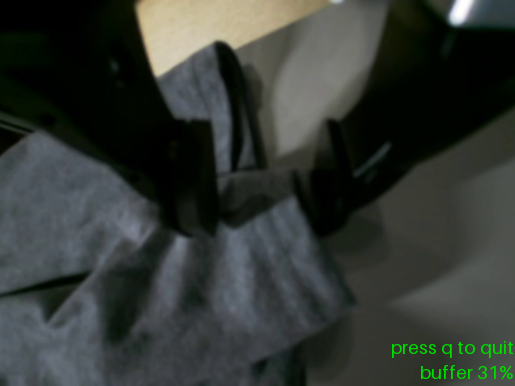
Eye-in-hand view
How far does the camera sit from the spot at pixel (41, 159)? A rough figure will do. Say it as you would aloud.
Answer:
One hundred ninety-six millimetres.
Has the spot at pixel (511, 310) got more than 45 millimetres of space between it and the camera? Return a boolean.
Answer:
True
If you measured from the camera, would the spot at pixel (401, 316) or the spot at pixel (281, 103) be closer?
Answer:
The spot at pixel (401, 316).
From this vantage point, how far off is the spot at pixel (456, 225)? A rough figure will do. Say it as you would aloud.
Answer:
Ninety-seven millimetres.
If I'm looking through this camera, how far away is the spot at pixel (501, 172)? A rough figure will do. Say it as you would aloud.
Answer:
Ninety-five millimetres.
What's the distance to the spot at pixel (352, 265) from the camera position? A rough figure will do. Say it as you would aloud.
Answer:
One hundred seven millimetres.
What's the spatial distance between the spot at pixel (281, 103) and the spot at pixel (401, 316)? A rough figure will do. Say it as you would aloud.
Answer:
One hundred two millimetres.
